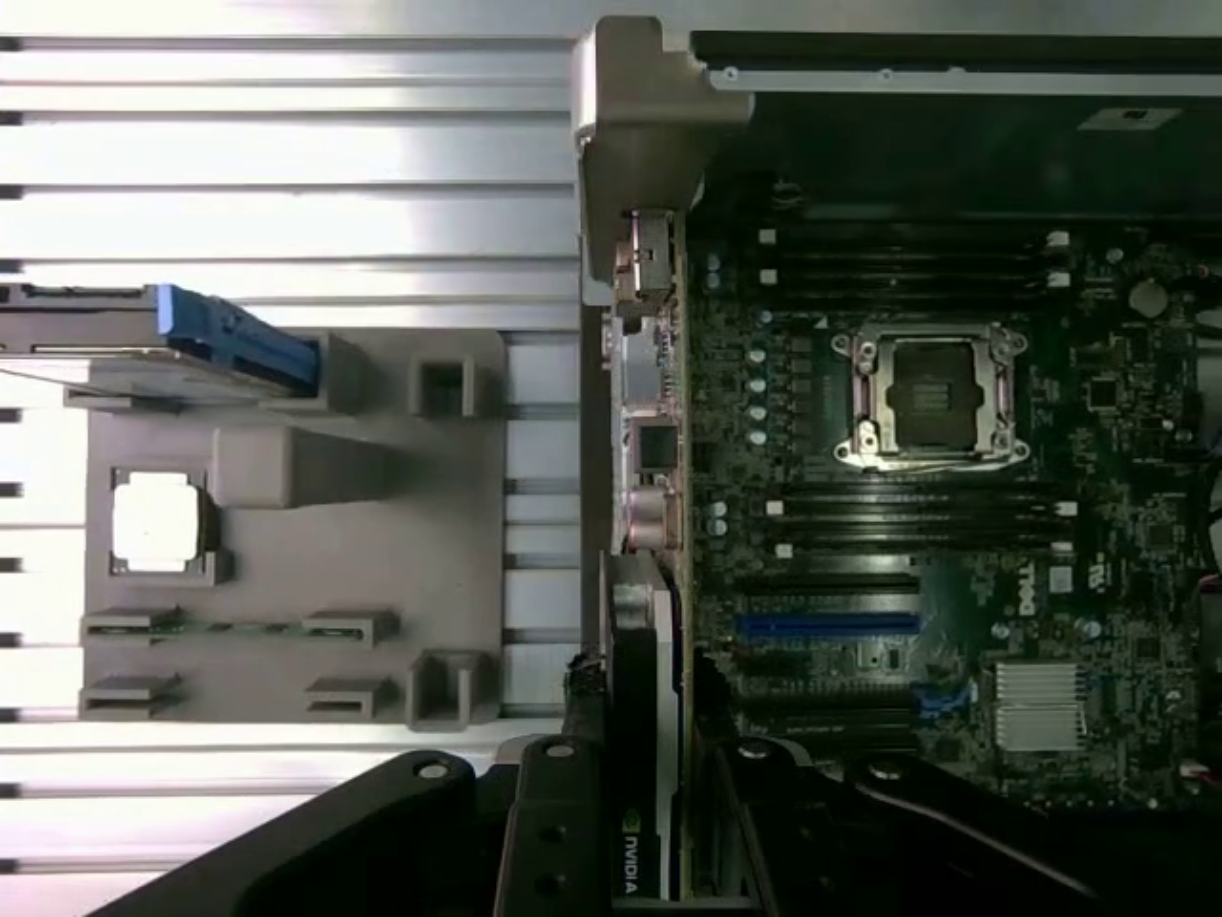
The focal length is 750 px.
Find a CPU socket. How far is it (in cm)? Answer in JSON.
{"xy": [930, 383], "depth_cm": 38.6}
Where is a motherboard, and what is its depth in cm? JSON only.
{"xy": [944, 453], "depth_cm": 38.5}
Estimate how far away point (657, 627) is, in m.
0.131
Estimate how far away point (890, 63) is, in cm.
24.0
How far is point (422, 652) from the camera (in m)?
0.395
